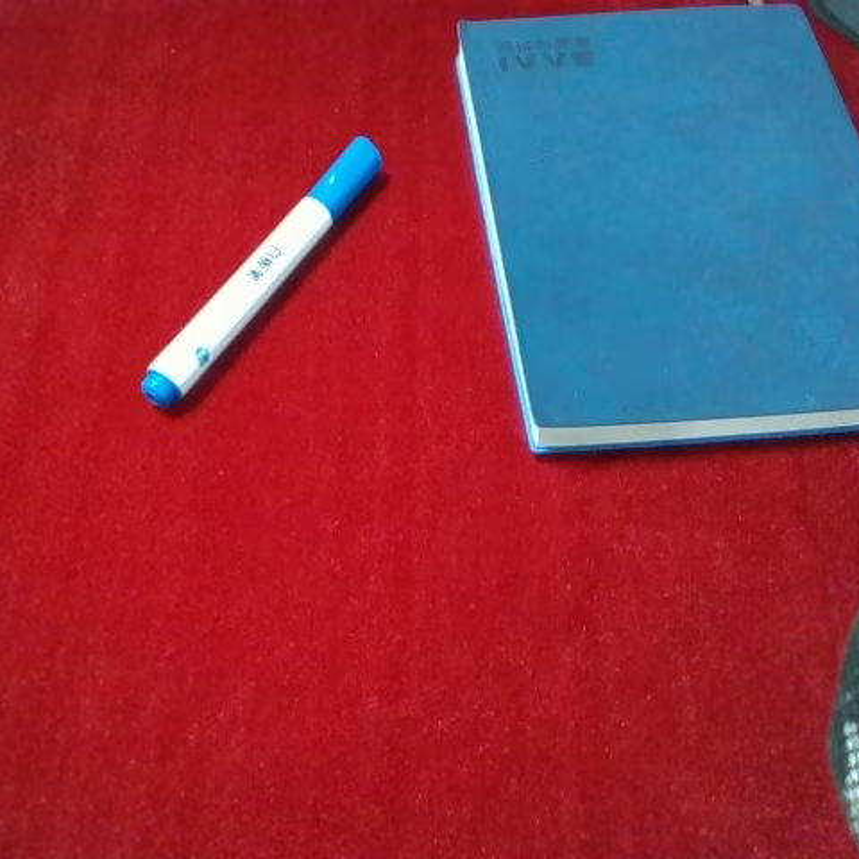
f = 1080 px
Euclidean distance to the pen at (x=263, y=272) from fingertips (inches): 12
